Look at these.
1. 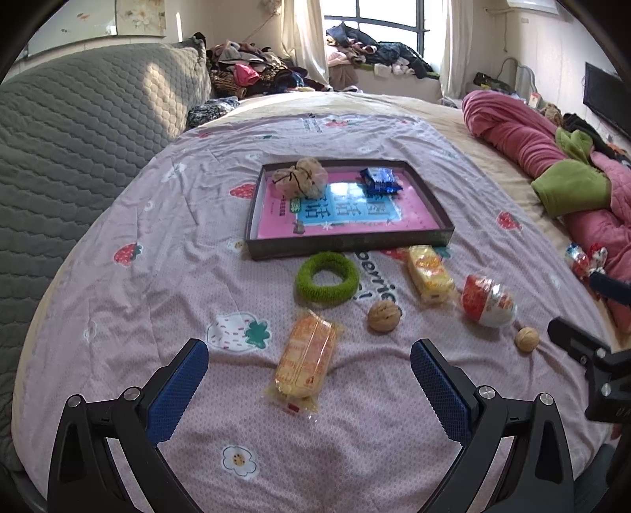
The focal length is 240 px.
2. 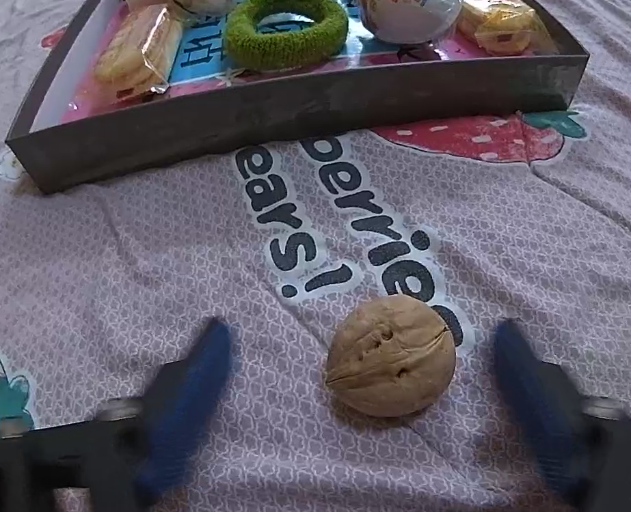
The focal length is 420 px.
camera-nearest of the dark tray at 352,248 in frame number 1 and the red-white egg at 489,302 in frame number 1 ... The red-white egg
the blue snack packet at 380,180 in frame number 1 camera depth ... 40.6 centimeters
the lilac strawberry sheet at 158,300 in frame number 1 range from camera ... 27.3 centimeters
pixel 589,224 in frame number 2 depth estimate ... 13.9 centimeters
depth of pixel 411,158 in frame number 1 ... 50.7 centimeters
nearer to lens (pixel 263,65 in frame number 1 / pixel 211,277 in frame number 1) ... Pixel 211,277 in frame number 1
